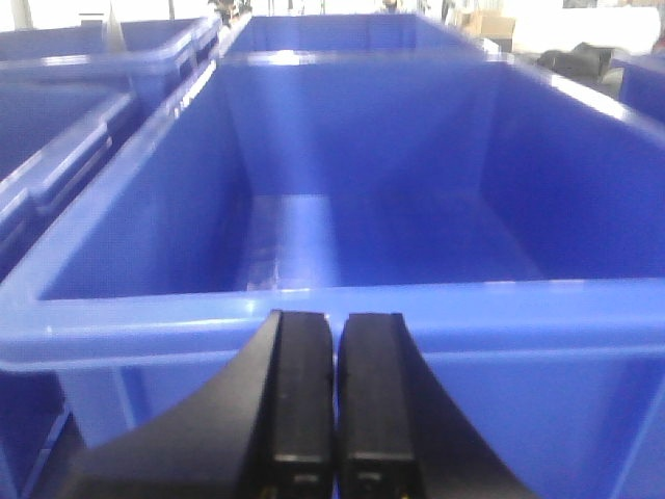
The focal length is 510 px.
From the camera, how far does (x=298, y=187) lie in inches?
24.92

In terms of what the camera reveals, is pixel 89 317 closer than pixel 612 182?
Yes

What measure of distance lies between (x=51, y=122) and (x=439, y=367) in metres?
0.43

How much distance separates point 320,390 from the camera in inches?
3.59

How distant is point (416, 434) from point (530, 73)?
1.690 feet

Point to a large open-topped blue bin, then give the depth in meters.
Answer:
[312,298], 0.185 meters

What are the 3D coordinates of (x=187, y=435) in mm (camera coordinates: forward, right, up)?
(69, -18, -28)

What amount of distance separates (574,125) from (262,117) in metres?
0.33

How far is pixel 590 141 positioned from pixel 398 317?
358 mm

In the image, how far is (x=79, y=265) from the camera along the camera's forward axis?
0.22 metres

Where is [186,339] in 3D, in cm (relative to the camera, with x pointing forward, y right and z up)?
(17.3, -4.4, -3.7)

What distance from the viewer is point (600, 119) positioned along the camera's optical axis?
394mm

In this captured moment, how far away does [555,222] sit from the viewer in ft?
1.50

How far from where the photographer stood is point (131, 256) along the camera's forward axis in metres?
0.28

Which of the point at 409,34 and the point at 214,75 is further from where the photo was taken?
the point at 409,34

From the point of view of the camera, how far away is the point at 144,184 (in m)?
0.30

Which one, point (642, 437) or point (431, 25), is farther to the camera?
point (431, 25)

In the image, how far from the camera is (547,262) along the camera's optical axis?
0.47 metres
